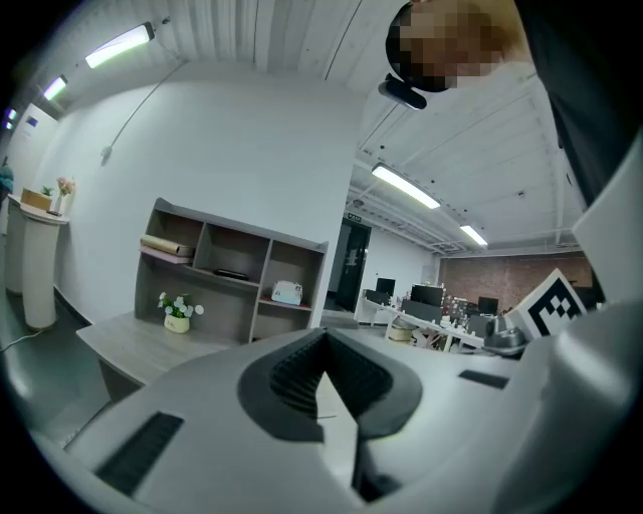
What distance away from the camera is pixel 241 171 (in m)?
0.697

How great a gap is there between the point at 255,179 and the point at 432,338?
321.5 centimetres

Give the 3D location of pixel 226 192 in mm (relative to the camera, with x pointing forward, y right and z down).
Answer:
(673, -500, -340)

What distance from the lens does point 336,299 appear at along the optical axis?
14.273ft

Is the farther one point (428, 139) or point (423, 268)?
point (423, 268)

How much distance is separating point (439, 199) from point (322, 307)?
9.950ft

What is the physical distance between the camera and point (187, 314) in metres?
0.521

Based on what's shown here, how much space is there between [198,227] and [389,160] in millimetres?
2351

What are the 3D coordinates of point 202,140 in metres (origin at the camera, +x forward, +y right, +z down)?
(0.618, -0.715, -0.700)

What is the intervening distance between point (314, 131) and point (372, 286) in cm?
385.7

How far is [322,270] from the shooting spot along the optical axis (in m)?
0.695

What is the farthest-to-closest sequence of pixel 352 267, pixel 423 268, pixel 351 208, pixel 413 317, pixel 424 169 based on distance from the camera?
pixel 423 268
pixel 352 267
pixel 351 208
pixel 413 317
pixel 424 169

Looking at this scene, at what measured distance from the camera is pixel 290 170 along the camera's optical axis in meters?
0.782

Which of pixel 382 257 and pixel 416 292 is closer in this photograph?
pixel 416 292

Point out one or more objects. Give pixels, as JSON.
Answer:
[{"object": "small flower pot", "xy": [179, 313]}]

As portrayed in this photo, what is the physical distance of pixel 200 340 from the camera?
0.530m

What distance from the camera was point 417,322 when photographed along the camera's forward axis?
6.707ft

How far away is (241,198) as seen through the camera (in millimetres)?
698
